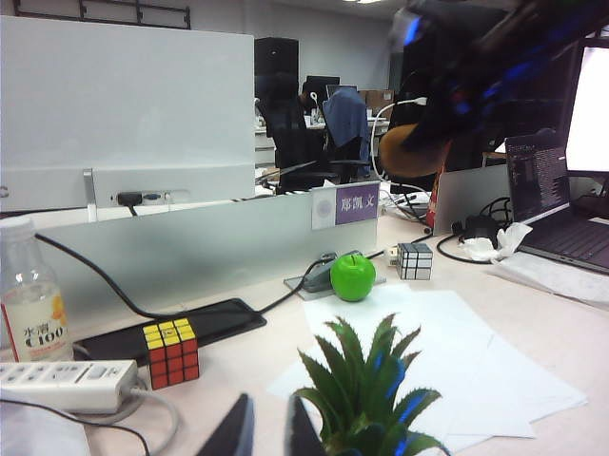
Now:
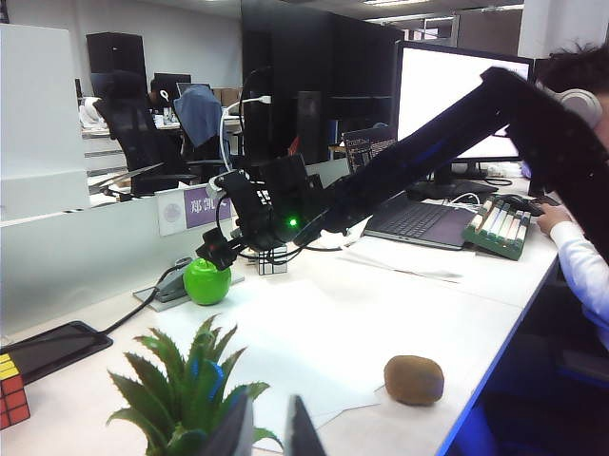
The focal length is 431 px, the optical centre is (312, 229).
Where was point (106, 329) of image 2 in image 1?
[261, 309]
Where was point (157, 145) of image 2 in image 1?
[306, 144]
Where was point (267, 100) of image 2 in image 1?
[423, 101]
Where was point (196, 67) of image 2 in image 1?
[342, 70]
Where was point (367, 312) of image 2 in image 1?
[522, 335]
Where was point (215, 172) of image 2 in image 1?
[355, 172]
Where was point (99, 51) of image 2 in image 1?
[260, 55]
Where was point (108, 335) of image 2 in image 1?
[263, 316]
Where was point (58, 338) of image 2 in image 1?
[222, 311]
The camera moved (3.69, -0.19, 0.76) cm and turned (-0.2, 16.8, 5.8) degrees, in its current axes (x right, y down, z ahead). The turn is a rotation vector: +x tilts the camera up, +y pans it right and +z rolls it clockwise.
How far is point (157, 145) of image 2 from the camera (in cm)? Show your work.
Same point in image 1: (306, 144)
Lens distortion: small
Corrected for the turn = (306, 144) rotated by (0.2, -16.8, -5.8) degrees = (166, 146)
Parallax in x = 166 - 157 = 9 px, too small to triangulate
Depth ≈ 246.0 cm
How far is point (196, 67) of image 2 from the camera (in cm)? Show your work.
Same point in image 1: (342, 70)
Lens distortion: small
Corrected for the turn = (342, 70) rotated by (0.2, -16.8, -5.8) degrees = (197, 68)
Parallax in x = 197 - 196 = 1 px, too small to triangulate
Depth ≈ 604.9 cm
